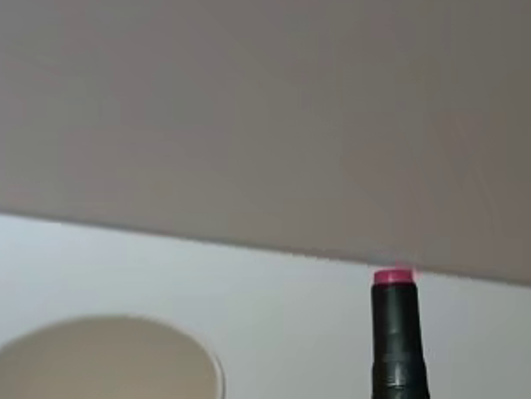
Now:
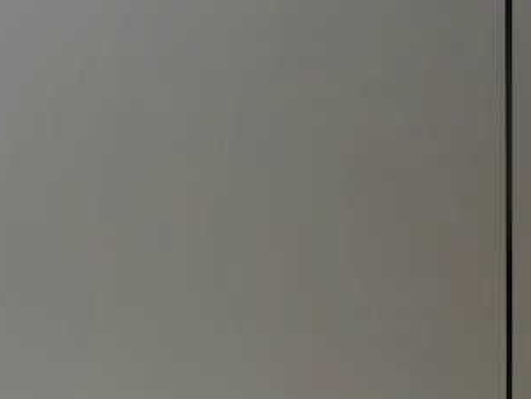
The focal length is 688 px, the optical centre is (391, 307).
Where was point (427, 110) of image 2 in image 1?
out of view
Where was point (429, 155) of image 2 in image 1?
out of view
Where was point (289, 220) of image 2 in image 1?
out of view
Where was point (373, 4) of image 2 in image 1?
out of view
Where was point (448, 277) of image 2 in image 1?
out of view
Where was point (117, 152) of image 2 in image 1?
out of view
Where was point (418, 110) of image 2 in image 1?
out of view
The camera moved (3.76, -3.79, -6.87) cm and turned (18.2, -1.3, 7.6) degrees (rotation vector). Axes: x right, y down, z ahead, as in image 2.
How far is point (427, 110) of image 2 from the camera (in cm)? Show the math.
Match in image 1: out of view, so can't triangulate
Estimated depth: about 41.2 cm
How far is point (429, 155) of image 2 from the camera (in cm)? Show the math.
Match in image 1: out of view, so can't triangulate
Estimated depth: about 42.4 cm
